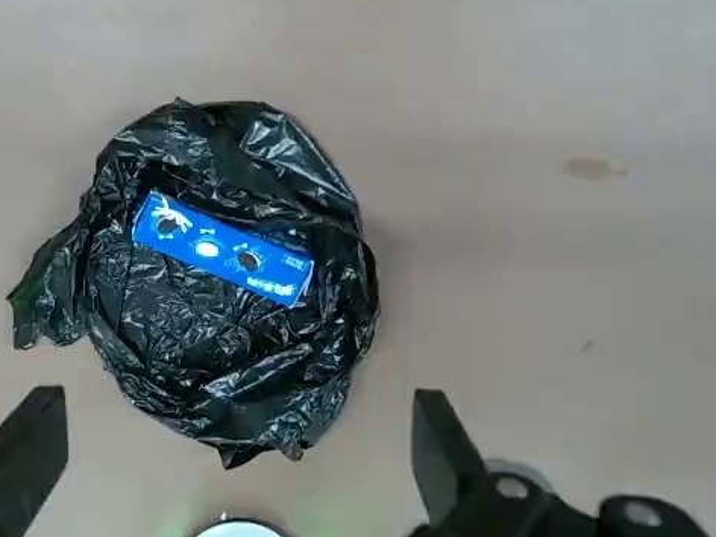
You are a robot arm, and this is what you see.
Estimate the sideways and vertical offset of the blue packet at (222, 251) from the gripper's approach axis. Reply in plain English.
Shift 5.0 cm to the left and 4.6 cm down.

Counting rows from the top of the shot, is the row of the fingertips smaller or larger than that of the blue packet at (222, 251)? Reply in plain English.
The row number is larger for the fingertips.

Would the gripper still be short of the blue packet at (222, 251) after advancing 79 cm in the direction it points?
no

